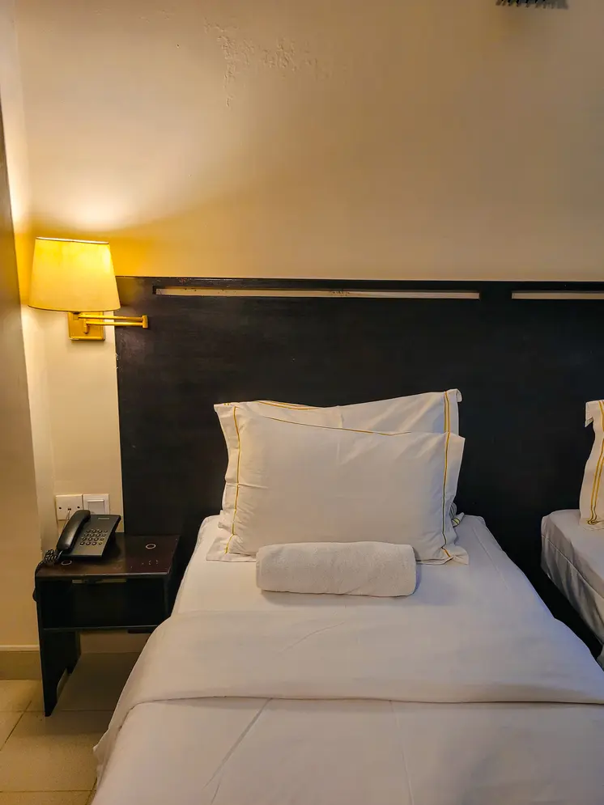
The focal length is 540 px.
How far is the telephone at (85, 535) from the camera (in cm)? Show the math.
Opposite edges: (49, 556), (120, 517)
True size across the view ≈ 27.0 cm
Apparent size = √((120 − 49)² + (556 − 517)²) = 81 px
Depth = focal length × true size ÷ apparent size = 540 × 27.0 ÷ 81 = 180.0 cm
